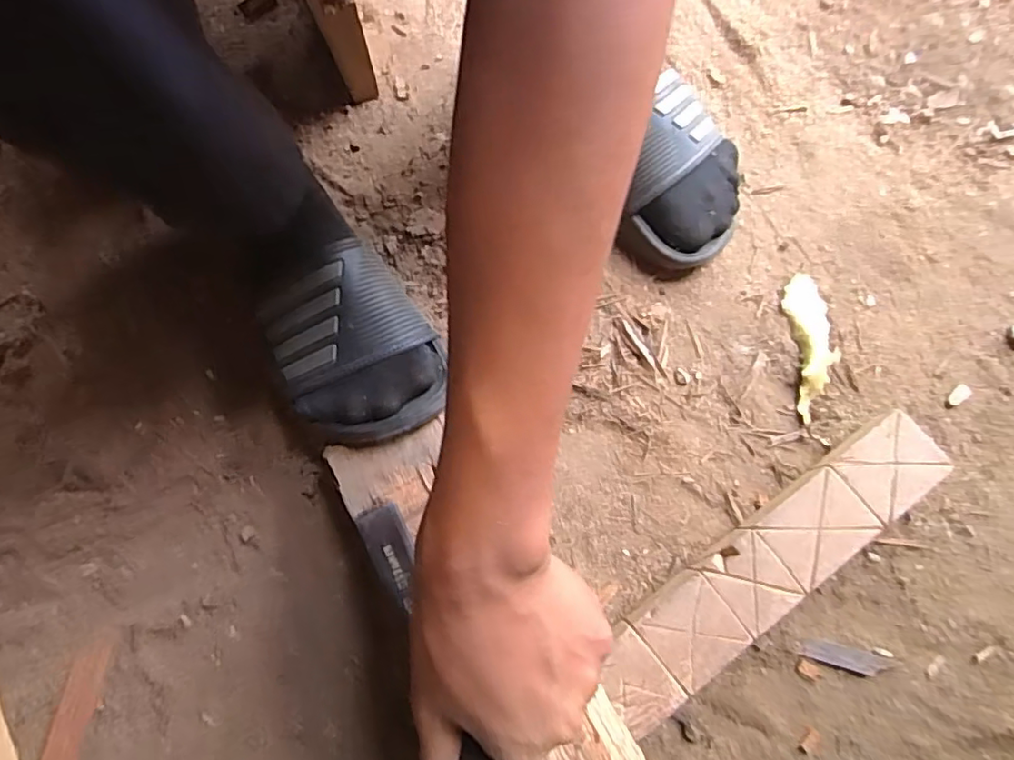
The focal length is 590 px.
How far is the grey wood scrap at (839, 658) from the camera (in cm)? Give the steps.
Edges: (798, 647), (888, 668)
Real size ≈ 6.1 cm
Size in the image = √((888 - 798)² + (668 - 647)²) = 92 px
Depth = focal length × real size / size in the image = 590 × 6.1 / 92 = 39.1 cm
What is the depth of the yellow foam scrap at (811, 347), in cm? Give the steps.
Edges: (790, 279), (811, 421)
Real size ≈ 10.8 cm
Size in the image = √((811 - 790)² + (421 - 279)²) = 144 px
Depth = focal length × real size / size in the image = 590 × 10.8 / 144 = 44.2 cm
